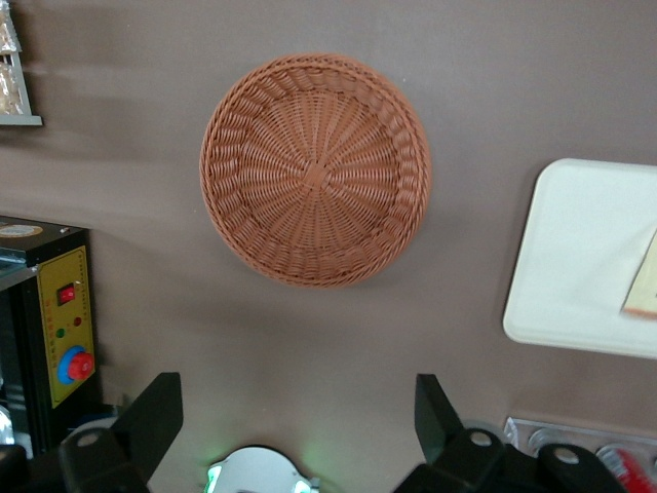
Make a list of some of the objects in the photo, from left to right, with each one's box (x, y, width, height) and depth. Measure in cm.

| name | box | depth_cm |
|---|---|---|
| black yellow machine | [0, 216, 101, 240] | 57.2 |
| brown wicker basket | [200, 53, 231, 235] | 53.6 |
| white plastic tray | [503, 159, 154, 199] | 53.4 |

